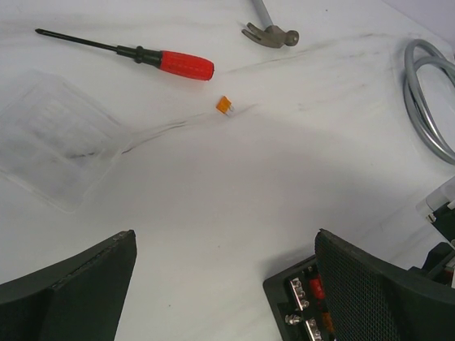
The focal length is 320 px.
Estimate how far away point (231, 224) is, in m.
0.32
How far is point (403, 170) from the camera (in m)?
0.49
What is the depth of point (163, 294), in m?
0.27
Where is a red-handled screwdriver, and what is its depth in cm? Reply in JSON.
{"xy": [186, 65], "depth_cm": 32.3}
